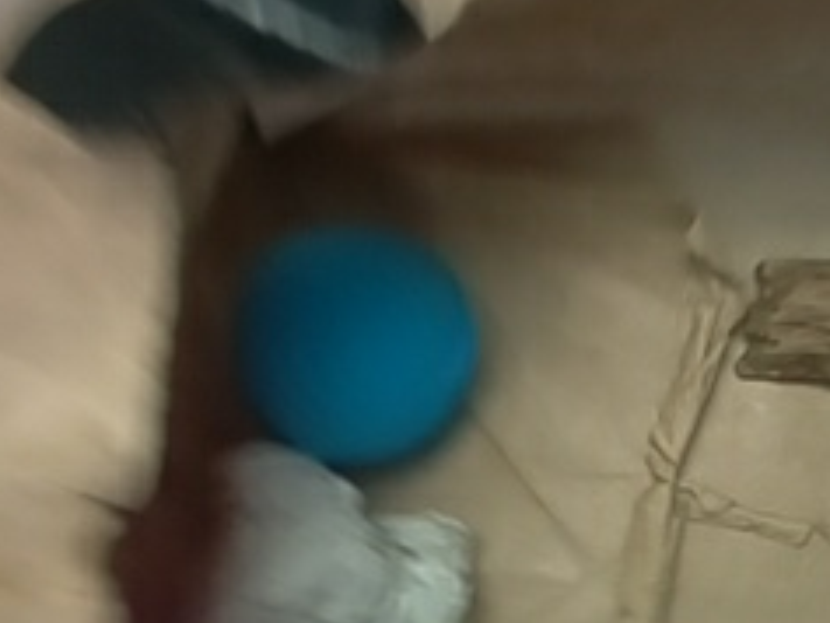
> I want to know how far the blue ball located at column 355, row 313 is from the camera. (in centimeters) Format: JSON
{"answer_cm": 19.3}
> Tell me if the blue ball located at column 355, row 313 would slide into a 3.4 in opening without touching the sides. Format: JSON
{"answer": true}
